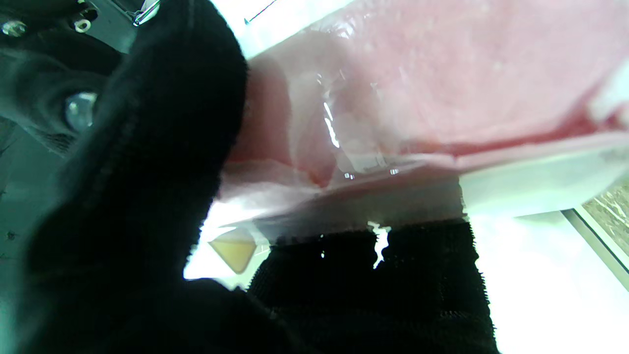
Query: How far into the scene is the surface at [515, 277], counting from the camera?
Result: Estimated at 45.7 centimeters.
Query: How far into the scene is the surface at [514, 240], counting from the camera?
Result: Estimated at 48.2 centimeters.
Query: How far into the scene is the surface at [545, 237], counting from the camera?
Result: Estimated at 46.1 centimeters.
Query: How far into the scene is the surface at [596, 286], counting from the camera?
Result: Estimated at 40.1 centimeters.
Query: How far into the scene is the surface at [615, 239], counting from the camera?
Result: Estimated at 34.7 centimeters.
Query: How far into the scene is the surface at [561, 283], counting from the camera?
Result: Estimated at 42.4 centimeters.
